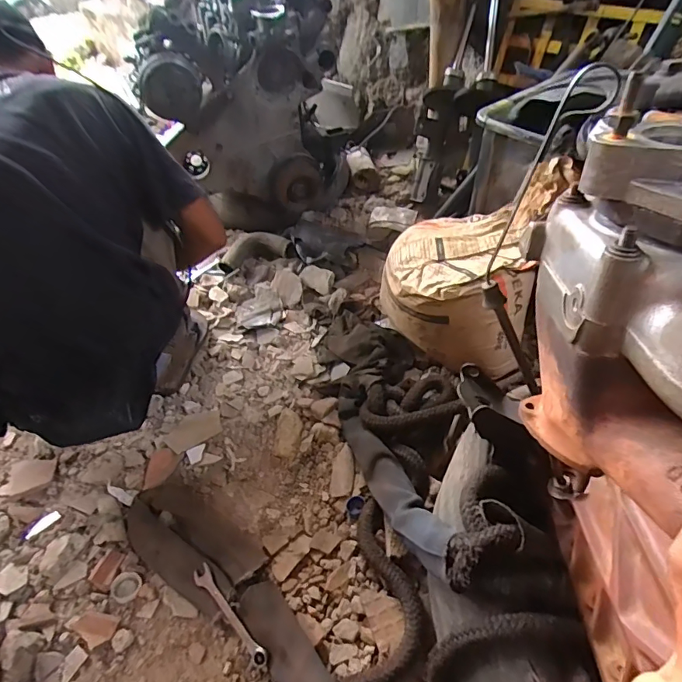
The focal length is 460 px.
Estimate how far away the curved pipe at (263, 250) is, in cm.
134.8
